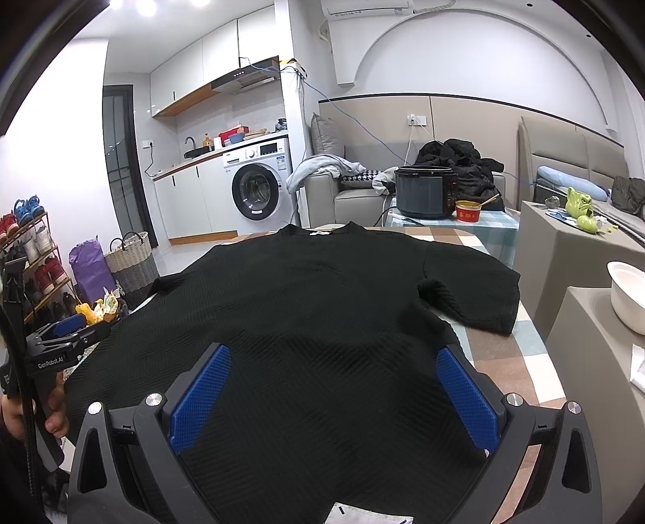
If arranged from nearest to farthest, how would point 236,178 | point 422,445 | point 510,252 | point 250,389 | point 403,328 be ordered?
point 422,445
point 250,389
point 403,328
point 510,252
point 236,178

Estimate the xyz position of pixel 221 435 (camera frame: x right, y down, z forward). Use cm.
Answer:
(-10.6, 15.2, 18.4)

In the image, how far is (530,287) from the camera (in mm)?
630

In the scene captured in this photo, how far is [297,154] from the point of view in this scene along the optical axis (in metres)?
2.004

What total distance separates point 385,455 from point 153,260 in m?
1.955

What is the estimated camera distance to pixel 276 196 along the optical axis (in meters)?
2.100

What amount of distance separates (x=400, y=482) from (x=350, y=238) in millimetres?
515

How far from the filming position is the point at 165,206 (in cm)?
279.9

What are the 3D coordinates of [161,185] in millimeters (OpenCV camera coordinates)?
(-2371, -1294, 2667)

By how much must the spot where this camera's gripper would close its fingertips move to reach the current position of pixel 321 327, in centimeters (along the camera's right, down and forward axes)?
(-1.5, 2.8, 19.2)

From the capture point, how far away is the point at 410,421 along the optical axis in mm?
177

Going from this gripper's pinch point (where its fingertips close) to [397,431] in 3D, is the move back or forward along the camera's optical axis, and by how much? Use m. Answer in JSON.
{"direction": "forward", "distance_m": 0.043}

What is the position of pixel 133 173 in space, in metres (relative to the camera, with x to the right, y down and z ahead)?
(-2.751, -1.461, 2.361)

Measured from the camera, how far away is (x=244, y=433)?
18.8 cm

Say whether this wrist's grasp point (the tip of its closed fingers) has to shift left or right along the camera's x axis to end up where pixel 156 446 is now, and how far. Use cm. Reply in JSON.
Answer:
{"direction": "left", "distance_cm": 5.1}

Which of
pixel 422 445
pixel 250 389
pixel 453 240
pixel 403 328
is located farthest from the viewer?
pixel 453 240

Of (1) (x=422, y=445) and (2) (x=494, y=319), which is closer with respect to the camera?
(1) (x=422, y=445)

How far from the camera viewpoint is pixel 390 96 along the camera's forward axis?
85.17 inches

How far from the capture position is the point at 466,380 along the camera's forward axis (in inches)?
3.24

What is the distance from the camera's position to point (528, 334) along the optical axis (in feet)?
0.815

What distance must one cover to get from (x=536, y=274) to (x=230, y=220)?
2743 millimetres

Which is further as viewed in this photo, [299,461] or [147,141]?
[147,141]

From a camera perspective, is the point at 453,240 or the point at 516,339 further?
the point at 453,240

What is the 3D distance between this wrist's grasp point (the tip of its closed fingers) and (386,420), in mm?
115

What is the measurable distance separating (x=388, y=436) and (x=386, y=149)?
2726 mm

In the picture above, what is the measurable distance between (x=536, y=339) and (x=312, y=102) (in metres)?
2.658

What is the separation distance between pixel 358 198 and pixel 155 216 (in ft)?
9.813
